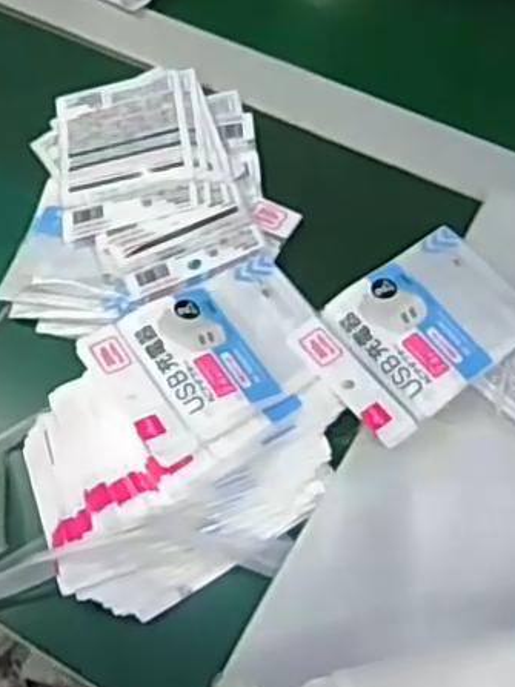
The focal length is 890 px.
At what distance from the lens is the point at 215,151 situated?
645 mm

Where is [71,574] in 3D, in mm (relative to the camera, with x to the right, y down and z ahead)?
(-105, 131, 519)

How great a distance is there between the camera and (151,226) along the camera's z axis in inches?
24.28

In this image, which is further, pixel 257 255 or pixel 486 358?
pixel 257 255

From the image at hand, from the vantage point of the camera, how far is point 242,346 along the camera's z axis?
0.566 metres

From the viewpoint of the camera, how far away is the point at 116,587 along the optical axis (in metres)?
0.528

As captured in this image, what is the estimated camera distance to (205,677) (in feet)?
1.662

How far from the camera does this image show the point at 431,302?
22.43 inches

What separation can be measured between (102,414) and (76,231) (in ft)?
0.502

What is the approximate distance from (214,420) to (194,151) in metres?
0.217

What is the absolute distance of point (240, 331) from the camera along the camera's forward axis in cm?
57.4

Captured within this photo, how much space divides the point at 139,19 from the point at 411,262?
12.53 inches

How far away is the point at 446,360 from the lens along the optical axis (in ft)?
1.817

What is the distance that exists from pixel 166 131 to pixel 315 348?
0.216 m

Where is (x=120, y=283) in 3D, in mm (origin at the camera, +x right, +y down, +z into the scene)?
(-91, -41, 604)

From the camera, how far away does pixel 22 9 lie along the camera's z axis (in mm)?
755

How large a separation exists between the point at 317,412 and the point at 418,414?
6.2 centimetres

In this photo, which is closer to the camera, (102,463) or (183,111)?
(102,463)

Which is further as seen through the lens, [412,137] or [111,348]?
[412,137]

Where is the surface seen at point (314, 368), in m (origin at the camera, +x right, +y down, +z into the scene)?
(0.036, 0.015, 0.559)

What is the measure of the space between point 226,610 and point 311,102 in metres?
0.373
